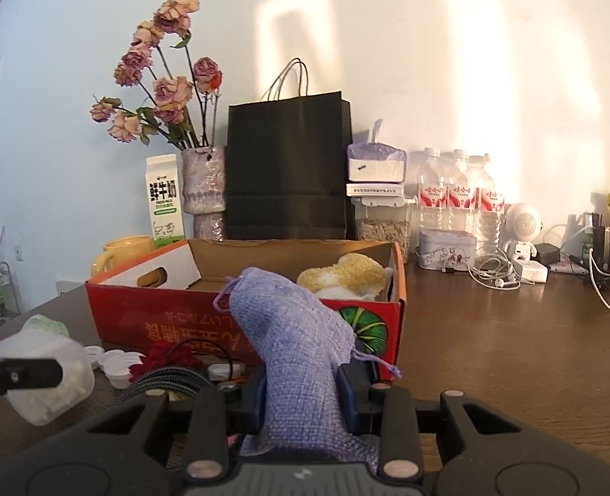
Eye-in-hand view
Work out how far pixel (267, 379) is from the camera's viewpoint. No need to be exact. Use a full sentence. Pixel (267, 379) has a depth from the camera of 109 millimetres.
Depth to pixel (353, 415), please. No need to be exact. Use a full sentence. The estimated depth of pixel (353, 415) from the camera is 86 millimetres.
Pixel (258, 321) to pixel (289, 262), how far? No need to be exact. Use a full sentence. The straight-line distance between pixel (258, 321) and pixel (289, 262) is 347 millimetres.
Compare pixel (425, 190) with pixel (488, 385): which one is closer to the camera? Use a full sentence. Out of pixel (425, 190) and pixel (488, 385), closest to the camera is pixel (488, 385).
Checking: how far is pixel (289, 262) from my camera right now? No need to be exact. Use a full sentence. The photo places pixel (289, 262) at a depth of 489 millimetres.
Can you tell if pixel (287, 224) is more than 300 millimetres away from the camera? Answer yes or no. Yes
